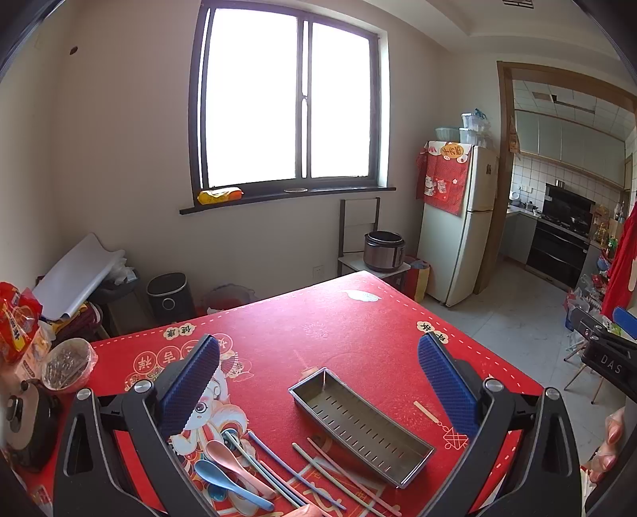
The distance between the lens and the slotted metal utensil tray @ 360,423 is 38.7 cm.
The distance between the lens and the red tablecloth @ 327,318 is 69.0 cm.
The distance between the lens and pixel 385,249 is 149.1 cm.
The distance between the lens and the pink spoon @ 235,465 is 29.1 cm.
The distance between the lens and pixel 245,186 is 139.1 cm.
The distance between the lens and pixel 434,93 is 170.8 cm.
